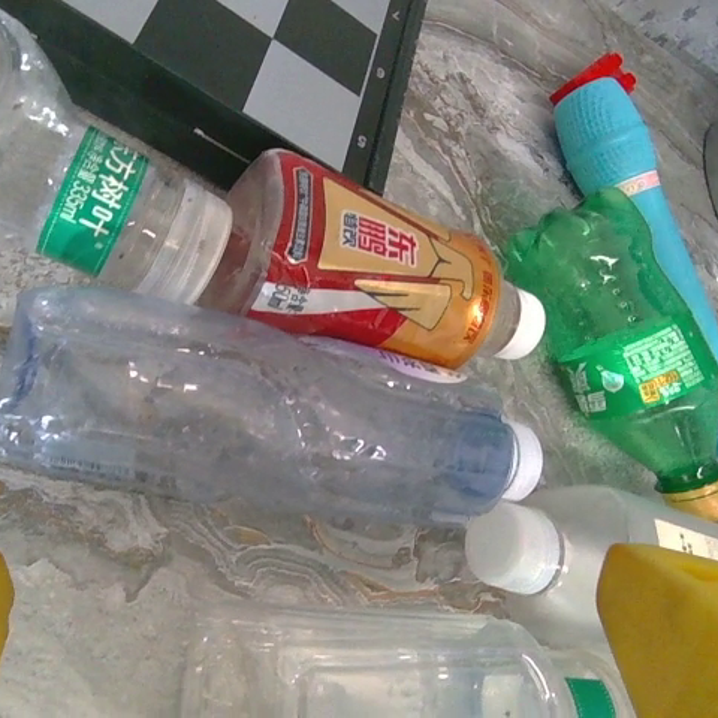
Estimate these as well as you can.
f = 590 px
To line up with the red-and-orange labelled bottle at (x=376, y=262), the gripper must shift right.
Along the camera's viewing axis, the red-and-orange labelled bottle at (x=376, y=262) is eighteen centimetres out.
